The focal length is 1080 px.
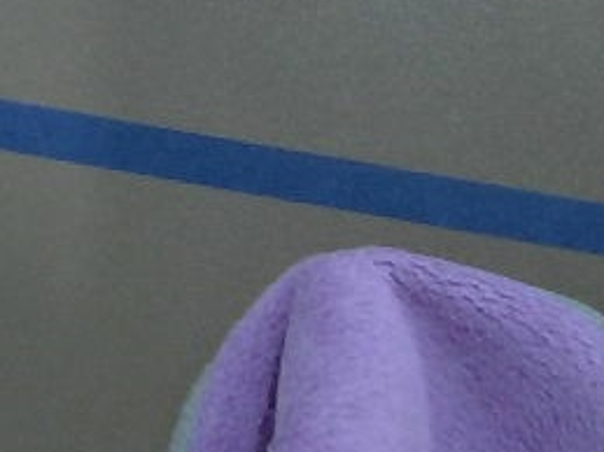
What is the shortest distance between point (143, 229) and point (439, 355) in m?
0.063

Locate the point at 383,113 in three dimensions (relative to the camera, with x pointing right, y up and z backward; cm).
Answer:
(1.6, 2.2, -21.5)

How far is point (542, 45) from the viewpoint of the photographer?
0.216 meters

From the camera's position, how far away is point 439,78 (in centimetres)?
21.6

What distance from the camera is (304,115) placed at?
0.707 ft

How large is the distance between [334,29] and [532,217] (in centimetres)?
5.4

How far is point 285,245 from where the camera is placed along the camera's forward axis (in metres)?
0.213

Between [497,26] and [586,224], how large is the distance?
0.140 ft

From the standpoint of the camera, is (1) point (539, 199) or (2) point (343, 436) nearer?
(2) point (343, 436)

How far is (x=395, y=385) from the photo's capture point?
180 millimetres

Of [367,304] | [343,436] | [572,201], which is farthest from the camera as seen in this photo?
[572,201]

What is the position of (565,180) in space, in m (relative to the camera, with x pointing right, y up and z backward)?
(0.052, 0.009, -0.214)

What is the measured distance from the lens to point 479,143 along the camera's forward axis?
21.5cm

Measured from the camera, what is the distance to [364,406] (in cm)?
17.1

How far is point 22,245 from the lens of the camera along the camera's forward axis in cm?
21.4

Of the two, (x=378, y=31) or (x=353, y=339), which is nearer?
(x=353, y=339)

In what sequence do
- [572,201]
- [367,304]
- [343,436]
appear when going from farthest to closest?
[572,201]
[367,304]
[343,436]

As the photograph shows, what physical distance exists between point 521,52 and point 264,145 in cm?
5.4

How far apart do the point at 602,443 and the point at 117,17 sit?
0.411 ft

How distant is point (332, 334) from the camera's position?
0.181 m

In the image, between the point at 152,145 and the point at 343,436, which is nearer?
the point at 343,436

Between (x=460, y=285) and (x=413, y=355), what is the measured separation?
0.016m

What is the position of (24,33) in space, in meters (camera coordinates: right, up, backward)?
(-0.056, 0.039, -0.218)
